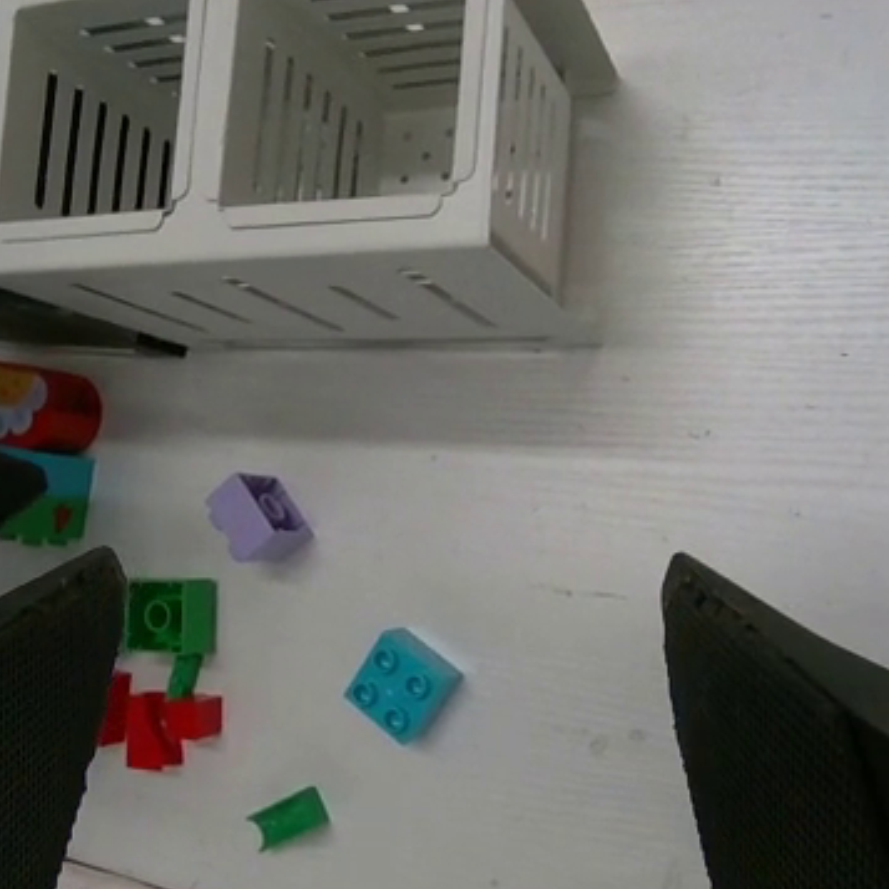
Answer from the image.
The left/right displacement of the lilac brick seen at (257,516) relative to the tool tip is 6.4cm left.
Of the light blue lego seen at (407,683) and the green brick seen at (168,611), the one closer to the gripper's fingertips is the light blue lego.
From the viewpoint of this photo, the lilac brick seen at (257,516) is 39.1cm away.
